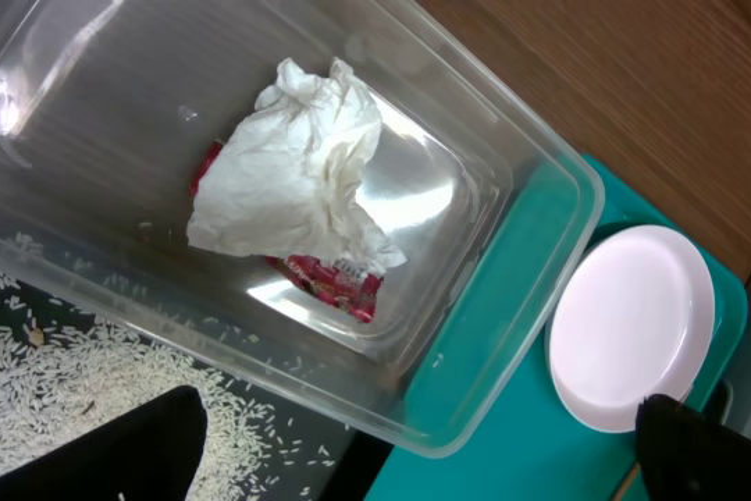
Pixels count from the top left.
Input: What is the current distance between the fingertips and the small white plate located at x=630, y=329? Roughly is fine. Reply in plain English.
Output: 376 millimeters.
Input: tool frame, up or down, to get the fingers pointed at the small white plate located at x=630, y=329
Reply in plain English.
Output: To aim directly at the small white plate located at x=630, y=329, the end effector must shift, in its own frame, down.
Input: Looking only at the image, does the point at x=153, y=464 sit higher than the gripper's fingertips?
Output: No.
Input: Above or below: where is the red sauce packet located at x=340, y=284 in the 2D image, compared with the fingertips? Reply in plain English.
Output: The red sauce packet located at x=340, y=284 appears above the fingertips in the 2D image.
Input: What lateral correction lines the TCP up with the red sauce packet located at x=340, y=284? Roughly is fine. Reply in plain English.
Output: Roughly 51 millimeters to the left for the red sauce packet located at x=340, y=284.
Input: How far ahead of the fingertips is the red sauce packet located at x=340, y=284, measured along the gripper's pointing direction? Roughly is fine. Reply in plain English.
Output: Looks like 167 millimeters.
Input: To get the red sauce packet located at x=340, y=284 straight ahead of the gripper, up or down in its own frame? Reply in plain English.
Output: In the gripper frame, the vertical direction toward the red sauce packet located at x=340, y=284 is down.
